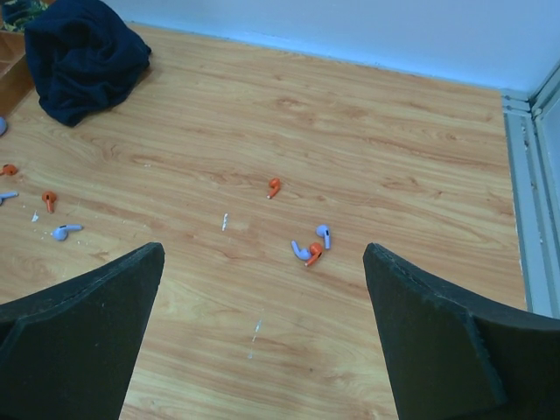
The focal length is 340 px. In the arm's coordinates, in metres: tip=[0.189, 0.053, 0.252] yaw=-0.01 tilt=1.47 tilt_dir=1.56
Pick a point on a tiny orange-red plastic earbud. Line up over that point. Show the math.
Tiny orange-red plastic earbud: pixel (49, 197)
Where the gripper would land: (266, 360)
Offset right in the picture ≈ -0.302 m
Offset up in the picture ≈ 0.202 m
Picture right, in the arm's axes = (cos(yaw), sin(yaw)) = (cos(-0.01), sin(-0.01)) = (1.000, -0.010)
Picture up, in the arm's axes = (-sin(yaw), cos(yaw)) = (0.010, 1.000)
Move = offset right × picture right + offset up × picture up = -0.302 × (1.000, -0.010) + 0.202 × (0.010, 1.000) = (-0.300, 0.205) m
New position = tip + move = (0.189, 0.053) + (-0.300, 0.205) = (-0.111, 0.258) m
Distance to move = √((-0.300)² + 0.205²) = 0.363 m
Lined up already (within 0.02 m)? 0.363 ≥ 0.02, so no
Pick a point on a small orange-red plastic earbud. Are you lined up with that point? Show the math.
Small orange-red plastic earbud: pixel (316, 249)
Where the gripper would land: (266, 360)
Offset right in the picture ≈ 0.058 m
Offset up in the picture ≈ 0.125 m
Picture right, in the arm's axes = (cos(yaw), sin(yaw)) = (cos(-0.01), sin(-0.01)) = (1.000, -0.010)
Picture up, in the arm's axes = (-sin(yaw), cos(yaw)) = (0.010, 1.000)
Move = offset right × picture right + offset up × picture up = 0.058 × (1.000, -0.010) + 0.125 × (0.010, 1.000) = (0.059, 0.124) m
New position = tip + move = (0.189, 0.053) + (0.059, 0.124) = (0.248, 0.177) m
Distance to move = √(0.059² + 0.124²) = 0.137 m
Lined up (within 0.02 m)? 0.137 ≥ 0.02, so no
